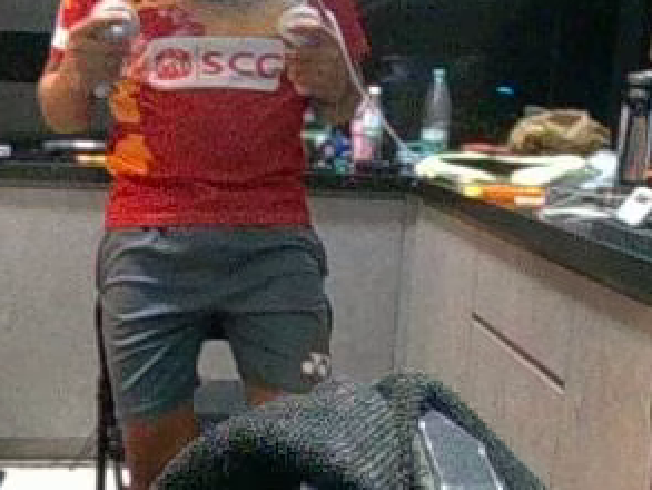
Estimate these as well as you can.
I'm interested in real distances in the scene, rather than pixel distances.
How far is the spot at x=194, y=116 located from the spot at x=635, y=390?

0.68 metres

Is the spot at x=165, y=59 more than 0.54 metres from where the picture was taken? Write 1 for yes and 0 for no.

1

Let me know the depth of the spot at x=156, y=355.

1.24 metres

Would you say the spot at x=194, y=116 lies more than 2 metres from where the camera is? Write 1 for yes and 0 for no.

0

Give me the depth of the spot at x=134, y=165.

1.29 metres

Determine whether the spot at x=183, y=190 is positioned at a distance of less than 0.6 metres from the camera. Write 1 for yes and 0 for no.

0

